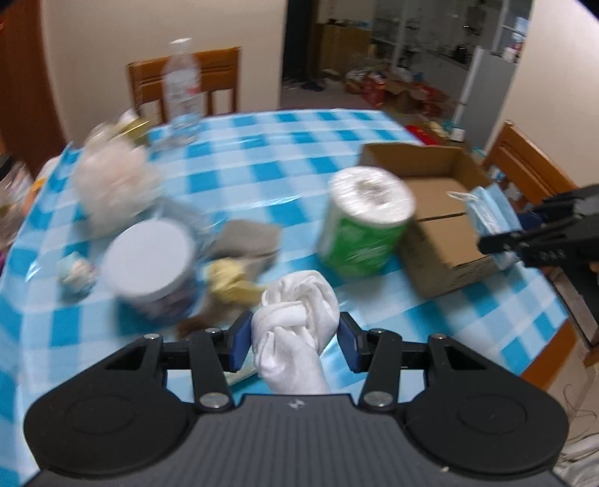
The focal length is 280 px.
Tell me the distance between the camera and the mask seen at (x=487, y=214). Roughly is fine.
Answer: The camera's distance to the mask seen at (x=487, y=214) comes out to 22 cm.
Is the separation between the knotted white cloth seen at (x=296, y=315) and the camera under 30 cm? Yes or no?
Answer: Yes
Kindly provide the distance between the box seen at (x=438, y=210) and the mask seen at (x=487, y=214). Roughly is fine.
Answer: Going straight from the box seen at (x=438, y=210) to the mask seen at (x=487, y=214) covers 22 cm.
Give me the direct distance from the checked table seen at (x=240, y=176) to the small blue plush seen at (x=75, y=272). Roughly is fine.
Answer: The straight-line distance between the checked table seen at (x=240, y=176) and the small blue plush seen at (x=75, y=272) is 30 cm.
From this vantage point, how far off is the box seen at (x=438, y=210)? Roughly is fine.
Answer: The box seen at (x=438, y=210) is at a depth of 43 cm.
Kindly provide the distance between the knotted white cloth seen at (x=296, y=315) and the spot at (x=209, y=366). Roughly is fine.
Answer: The direct distance between the knotted white cloth seen at (x=296, y=315) and the spot at (x=209, y=366) works out to 6 cm.
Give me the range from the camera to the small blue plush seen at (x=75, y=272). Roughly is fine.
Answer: Seen from the camera, the small blue plush seen at (x=75, y=272) lies at a depth of 26 cm.
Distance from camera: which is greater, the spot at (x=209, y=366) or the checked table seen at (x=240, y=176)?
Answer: Comparing how far the spot at (x=209, y=366) and the checked table seen at (x=240, y=176) are from the camera, the farther is the checked table seen at (x=240, y=176).
